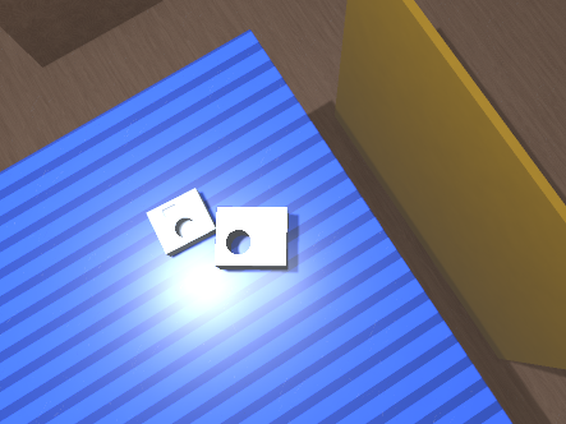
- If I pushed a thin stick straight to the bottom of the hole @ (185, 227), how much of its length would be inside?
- 3cm
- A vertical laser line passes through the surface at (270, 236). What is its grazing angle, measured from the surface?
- 90°
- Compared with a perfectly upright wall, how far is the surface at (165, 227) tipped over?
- 90°
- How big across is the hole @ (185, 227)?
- 4cm
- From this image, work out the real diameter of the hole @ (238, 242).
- 5cm
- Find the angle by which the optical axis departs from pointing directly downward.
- 12°
